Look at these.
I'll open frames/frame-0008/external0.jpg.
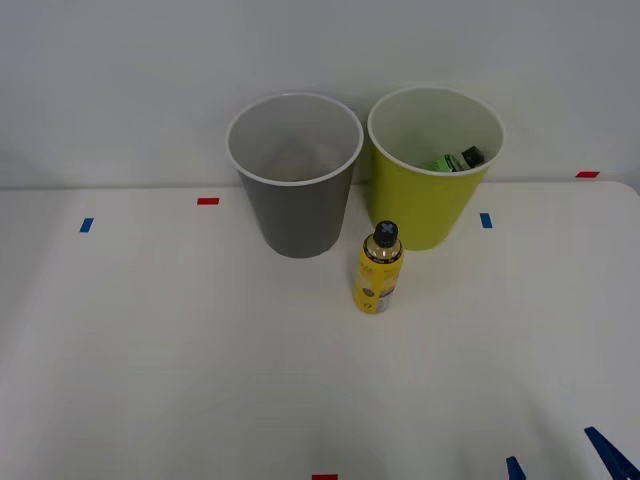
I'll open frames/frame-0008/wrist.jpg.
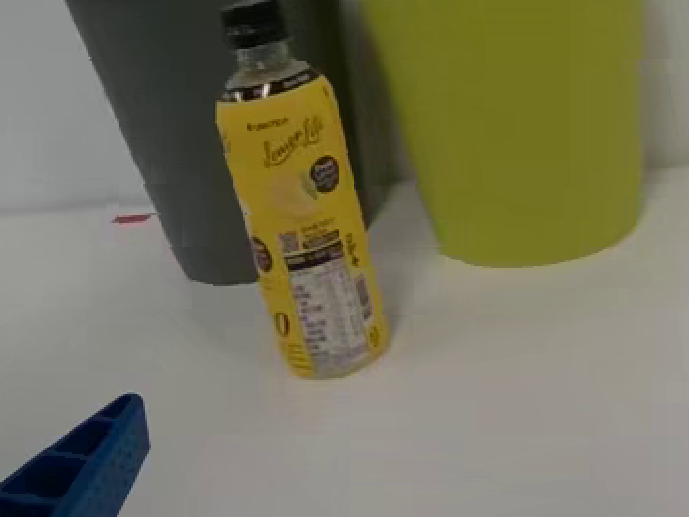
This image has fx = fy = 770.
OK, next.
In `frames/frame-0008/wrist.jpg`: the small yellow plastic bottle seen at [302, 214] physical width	60mm
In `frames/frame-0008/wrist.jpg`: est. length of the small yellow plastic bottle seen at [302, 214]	187mm
